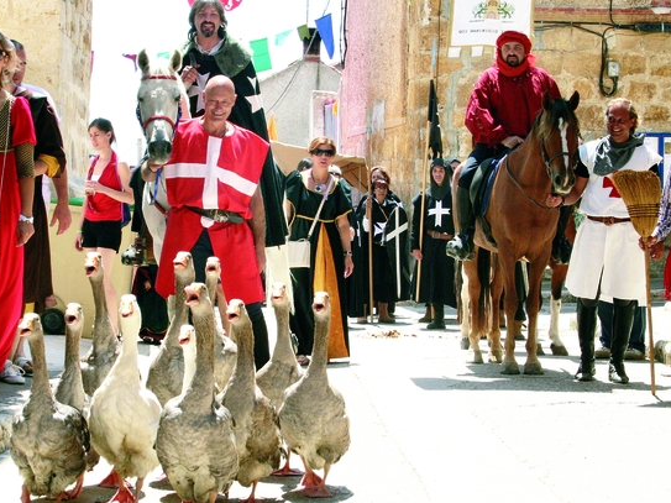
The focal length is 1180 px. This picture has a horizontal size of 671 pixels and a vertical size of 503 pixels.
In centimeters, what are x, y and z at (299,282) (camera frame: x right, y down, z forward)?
(-34, 29, 1124)

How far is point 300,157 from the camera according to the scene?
20221 millimetres

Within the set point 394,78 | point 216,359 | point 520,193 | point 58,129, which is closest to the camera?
point 216,359

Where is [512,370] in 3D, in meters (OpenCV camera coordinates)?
(1.48, 0.99, 9.89)

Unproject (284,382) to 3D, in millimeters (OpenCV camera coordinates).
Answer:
(-264, 682, 6149)

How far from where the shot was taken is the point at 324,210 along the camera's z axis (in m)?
11.3

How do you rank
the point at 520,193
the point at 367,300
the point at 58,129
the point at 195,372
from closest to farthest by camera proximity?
the point at 195,372 → the point at 58,129 → the point at 520,193 → the point at 367,300

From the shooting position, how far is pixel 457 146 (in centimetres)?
2012

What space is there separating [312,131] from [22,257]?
38708 mm

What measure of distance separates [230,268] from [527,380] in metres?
3.30

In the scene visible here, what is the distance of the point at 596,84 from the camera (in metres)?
20.5

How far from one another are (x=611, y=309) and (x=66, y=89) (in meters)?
6.64

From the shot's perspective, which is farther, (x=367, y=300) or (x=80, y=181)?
(x=367, y=300)

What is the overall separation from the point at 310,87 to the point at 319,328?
45.4 metres

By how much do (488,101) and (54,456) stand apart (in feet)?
21.3

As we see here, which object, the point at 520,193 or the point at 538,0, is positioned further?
the point at 538,0

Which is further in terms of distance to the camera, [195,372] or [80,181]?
[80,181]

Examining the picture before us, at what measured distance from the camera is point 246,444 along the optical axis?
5.42 metres

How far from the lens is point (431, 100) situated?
56.5 ft

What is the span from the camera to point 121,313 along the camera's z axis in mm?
5285

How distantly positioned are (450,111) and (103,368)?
48.2ft

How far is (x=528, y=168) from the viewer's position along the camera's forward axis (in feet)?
32.3

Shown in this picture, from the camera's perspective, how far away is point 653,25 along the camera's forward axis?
2043 centimetres
